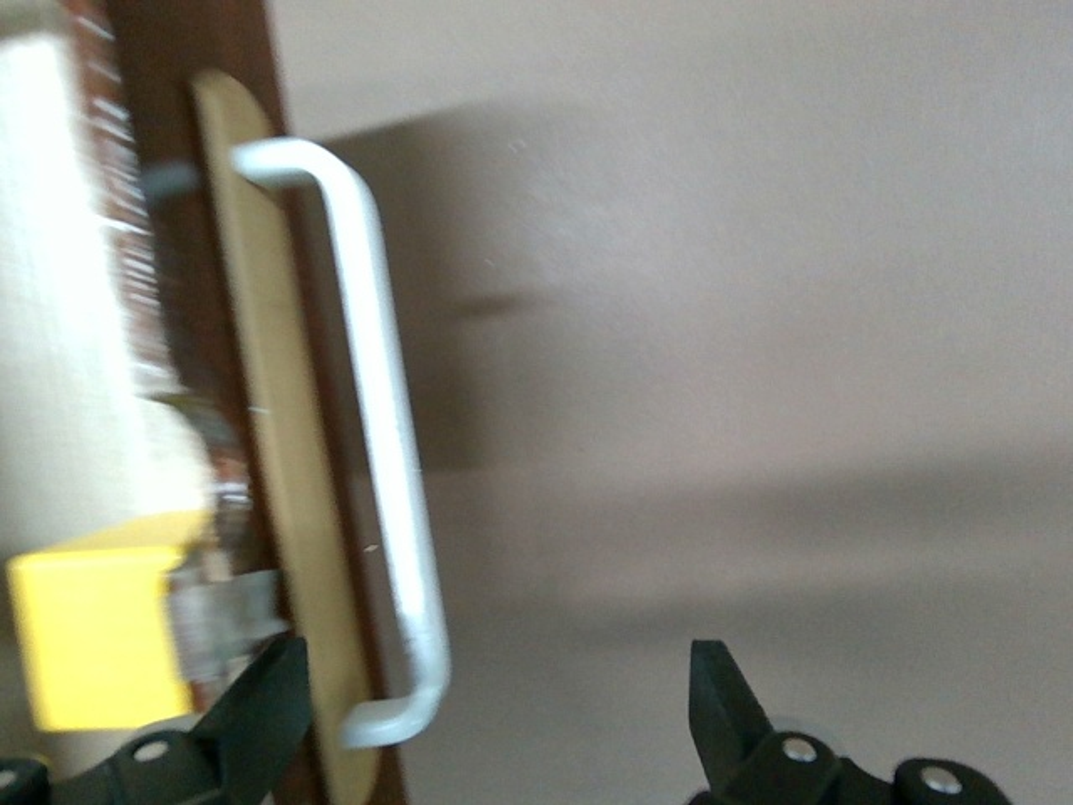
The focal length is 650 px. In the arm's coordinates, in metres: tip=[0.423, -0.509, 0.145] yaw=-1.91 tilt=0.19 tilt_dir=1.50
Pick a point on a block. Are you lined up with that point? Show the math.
Block: pixel (94, 629)
Where the gripper would land: (578, 493)
Offset right in the picture ≈ -0.108 m
Offset up in the picture ≈ 0.005 m (measured in the arm's xy plane; from this camera angle, the point appears below the landing spot)
Picture right, in the arm's axes = (cos(yaw), sin(yaw)) = (cos(-1.91), sin(-1.91)) = (-0.333, -0.943)
Picture up, in the arm's axes = (-sin(yaw), cos(yaw)) = (0.943, -0.333)
Move = offset right × picture right + offset up × picture up = -0.108 × (-0.333, -0.943) + 0.005 × (0.943, -0.333) = (0.041, 0.100) m
Target = tip + move = (0.423, -0.509) + (0.041, 0.100) = (0.464, -0.409) m
Length of the move = √(0.041² + 0.100²) = 0.108 m
Lined up (within 0.02 m)? 0.108 ≥ 0.02, so no
